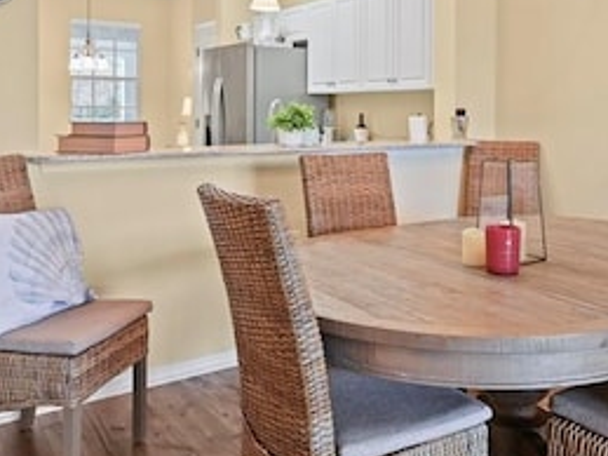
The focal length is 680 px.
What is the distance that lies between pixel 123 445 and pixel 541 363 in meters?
1.71

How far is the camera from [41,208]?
2.71 metres

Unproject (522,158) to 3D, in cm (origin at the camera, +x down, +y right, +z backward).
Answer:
(-38, 117, -355)

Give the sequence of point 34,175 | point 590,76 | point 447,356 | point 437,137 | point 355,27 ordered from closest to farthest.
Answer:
point 447,356
point 34,175
point 590,76
point 437,137
point 355,27

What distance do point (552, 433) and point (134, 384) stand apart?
146 cm

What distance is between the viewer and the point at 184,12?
8474 mm

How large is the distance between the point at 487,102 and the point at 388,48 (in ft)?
4.00

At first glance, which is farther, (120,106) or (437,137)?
(120,106)

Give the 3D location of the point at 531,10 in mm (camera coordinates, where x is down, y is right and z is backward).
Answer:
(-1250, 1313, -3712)

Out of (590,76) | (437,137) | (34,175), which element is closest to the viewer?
(34,175)

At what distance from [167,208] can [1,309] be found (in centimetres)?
93

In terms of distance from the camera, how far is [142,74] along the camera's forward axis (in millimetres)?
8638

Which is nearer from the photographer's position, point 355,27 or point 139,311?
point 139,311

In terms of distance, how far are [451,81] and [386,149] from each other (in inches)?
38.6

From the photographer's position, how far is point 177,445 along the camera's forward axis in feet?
8.56

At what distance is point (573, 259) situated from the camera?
6.49 ft

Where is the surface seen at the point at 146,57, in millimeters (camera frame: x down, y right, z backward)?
(-2199, -1987, -8632)

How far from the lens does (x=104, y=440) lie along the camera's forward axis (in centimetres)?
266

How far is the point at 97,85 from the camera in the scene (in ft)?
27.4

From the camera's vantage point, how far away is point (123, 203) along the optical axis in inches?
116

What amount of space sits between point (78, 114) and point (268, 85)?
3.81 metres

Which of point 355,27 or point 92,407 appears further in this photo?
point 355,27

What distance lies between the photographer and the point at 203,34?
643 centimetres
